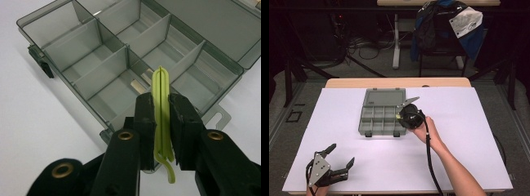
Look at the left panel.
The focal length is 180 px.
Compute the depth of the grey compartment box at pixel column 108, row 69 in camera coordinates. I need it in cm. 18.0
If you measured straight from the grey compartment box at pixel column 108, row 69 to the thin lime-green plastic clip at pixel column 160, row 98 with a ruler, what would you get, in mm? 102
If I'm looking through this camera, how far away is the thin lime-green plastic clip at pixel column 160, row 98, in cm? 9.0
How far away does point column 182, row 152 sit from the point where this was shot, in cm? 7.2
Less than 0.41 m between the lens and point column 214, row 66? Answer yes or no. yes
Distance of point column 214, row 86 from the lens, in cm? 19.7
